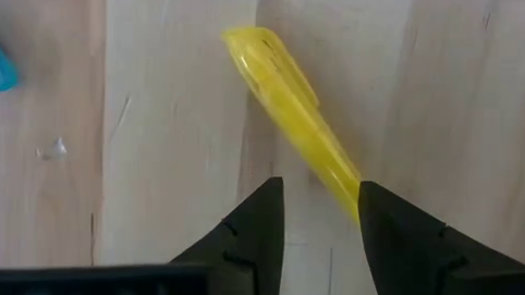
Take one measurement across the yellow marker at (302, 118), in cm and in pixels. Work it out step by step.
True size: about 1.4 cm
Edge pixels: (282, 132), (319, 108)
Apparent size = sqrt((319 - 282)^2 + (132 - 108)^2) = 44 px
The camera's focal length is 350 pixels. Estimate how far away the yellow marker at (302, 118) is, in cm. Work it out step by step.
Depth = focal length * true size / apparent size = 350 * 1.4 / 44 = 11.1 cm
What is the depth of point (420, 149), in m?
0.121
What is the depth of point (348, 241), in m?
0.128
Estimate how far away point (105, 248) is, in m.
0.122
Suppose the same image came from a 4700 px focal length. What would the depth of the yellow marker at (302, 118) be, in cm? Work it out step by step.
Depth = focal length * true size / apparent size = 4700 * 1.4 / 44 = 149.5 cm
